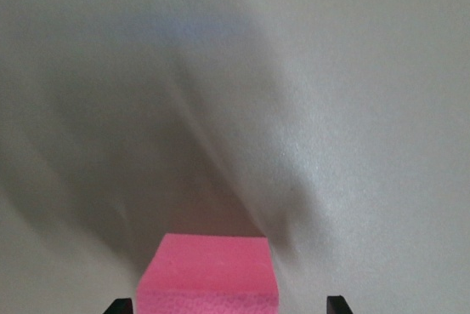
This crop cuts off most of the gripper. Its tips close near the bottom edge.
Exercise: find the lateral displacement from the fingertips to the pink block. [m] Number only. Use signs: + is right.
-0.007
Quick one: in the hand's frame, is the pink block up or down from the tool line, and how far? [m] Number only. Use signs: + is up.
0.017
